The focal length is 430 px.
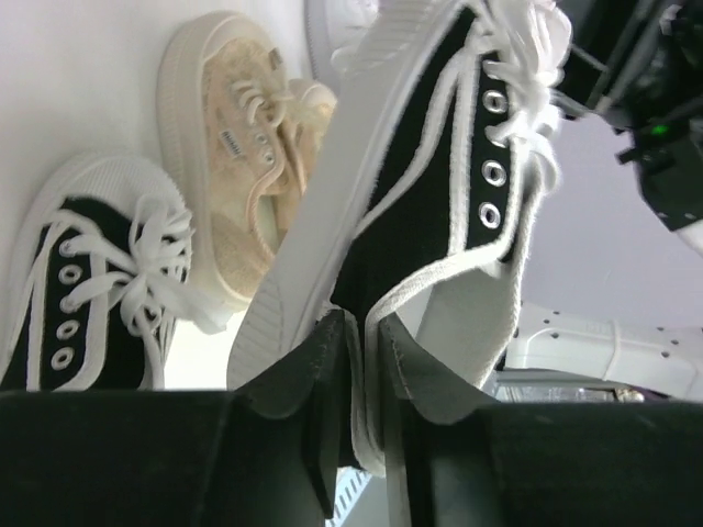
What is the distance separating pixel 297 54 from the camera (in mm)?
483

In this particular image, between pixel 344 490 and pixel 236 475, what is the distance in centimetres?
45.6

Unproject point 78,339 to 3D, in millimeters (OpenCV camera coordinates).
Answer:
(-123, 33, 187)

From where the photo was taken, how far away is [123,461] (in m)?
0.031

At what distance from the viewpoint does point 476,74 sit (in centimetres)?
15.6

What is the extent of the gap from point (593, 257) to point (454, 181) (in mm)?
671

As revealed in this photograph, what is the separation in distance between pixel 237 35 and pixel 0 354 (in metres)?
0.273

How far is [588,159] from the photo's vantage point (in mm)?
661

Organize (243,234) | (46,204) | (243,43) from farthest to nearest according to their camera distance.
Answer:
(243,43) > (243,234) > (46,204)

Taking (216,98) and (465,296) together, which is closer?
(465,296)

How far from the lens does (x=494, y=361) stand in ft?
0.544

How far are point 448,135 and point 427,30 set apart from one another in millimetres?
43

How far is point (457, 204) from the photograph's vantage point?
137mm

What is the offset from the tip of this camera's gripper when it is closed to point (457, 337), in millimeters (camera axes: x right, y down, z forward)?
(39, 10, 20)

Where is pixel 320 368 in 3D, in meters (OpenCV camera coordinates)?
(-0.008, 0.022, 0.092)

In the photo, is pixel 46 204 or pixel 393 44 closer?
pixel 393 44

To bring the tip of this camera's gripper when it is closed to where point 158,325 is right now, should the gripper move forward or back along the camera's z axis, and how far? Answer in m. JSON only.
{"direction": "forward", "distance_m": 0.086}

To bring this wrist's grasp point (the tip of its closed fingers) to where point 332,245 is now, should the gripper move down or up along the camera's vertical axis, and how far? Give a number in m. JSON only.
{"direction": "up", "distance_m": 0.026}

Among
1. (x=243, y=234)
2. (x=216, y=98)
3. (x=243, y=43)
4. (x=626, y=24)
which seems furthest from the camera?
(x=243, y=43)

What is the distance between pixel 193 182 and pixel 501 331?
0.242 m

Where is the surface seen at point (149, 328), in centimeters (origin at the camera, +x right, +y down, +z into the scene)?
(-10.8, 3.4, 22.2)

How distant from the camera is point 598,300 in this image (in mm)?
724

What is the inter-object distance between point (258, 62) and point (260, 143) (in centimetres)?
8.1

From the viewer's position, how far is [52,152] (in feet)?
0.864

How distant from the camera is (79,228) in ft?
0.710

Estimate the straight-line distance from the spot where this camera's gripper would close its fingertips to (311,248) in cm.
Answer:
3.0

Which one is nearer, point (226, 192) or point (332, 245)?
point (332, 245)
